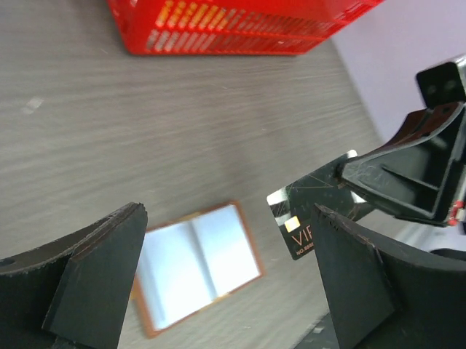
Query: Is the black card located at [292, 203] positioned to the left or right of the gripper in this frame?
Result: Right, as far as I can tell.
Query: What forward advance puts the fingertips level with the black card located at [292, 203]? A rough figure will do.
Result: Around 4 cm to go.
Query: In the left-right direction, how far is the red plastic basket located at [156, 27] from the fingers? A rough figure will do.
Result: Looks like 8 cm to the left.
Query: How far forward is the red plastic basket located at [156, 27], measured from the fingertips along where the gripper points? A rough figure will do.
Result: I'd say 25 cm.
